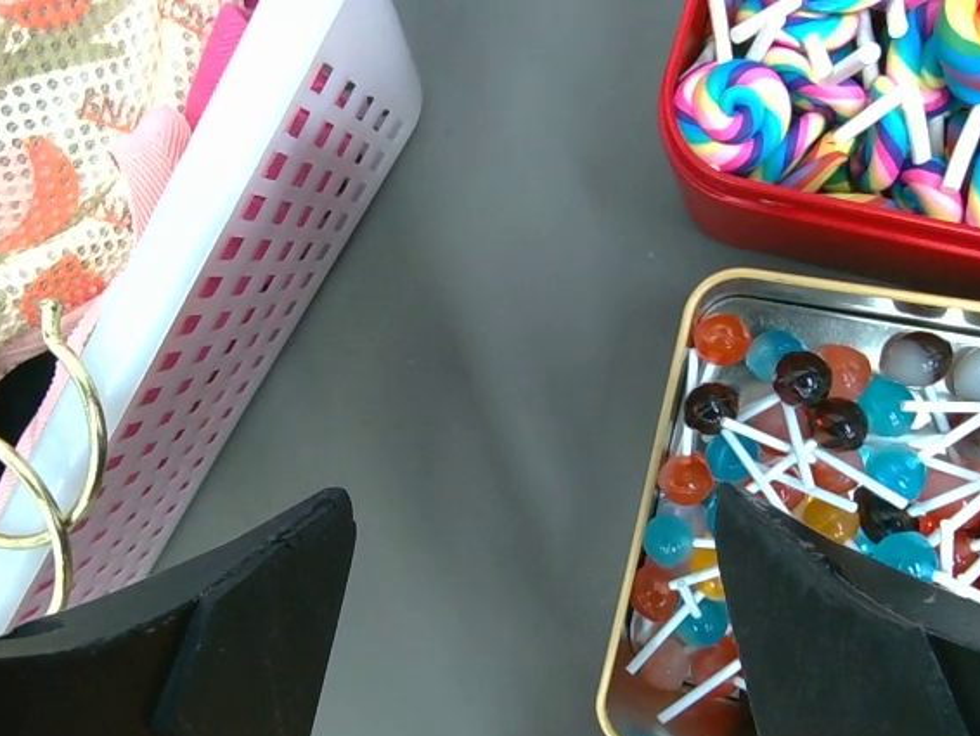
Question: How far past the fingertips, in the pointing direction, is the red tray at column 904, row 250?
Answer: 3.5 cm.

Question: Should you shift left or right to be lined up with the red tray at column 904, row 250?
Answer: Right.

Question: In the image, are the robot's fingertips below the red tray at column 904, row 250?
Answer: Yes.

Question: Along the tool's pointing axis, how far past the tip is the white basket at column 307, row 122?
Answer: 6.2 cm.

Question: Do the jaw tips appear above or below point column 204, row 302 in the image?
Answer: Below.

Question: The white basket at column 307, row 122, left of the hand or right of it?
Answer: Left.

